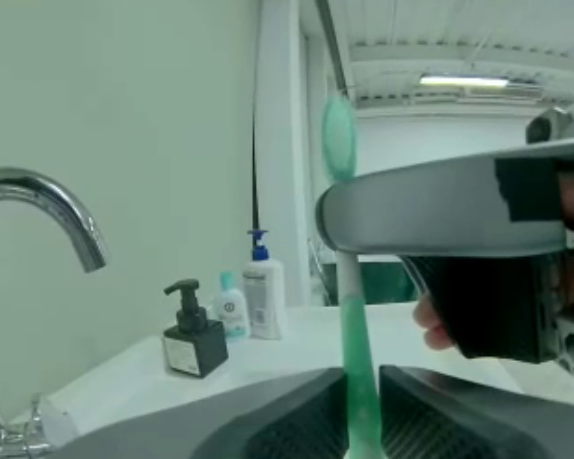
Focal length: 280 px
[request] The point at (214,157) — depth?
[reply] 105.1 cm
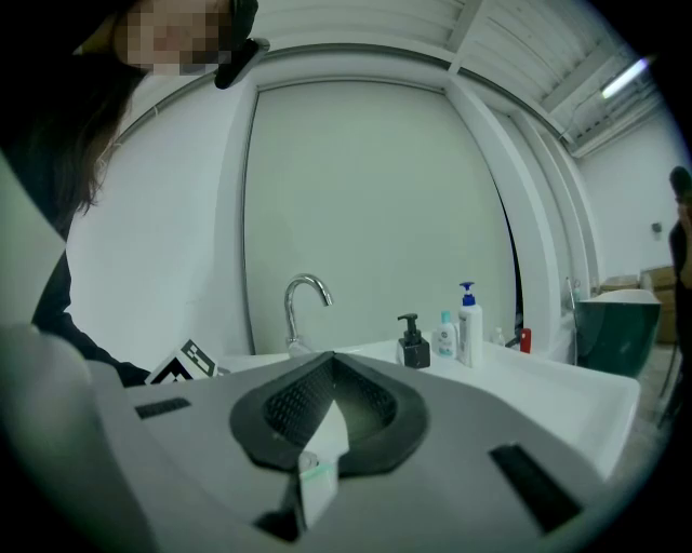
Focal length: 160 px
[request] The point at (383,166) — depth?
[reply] 71.6 cm
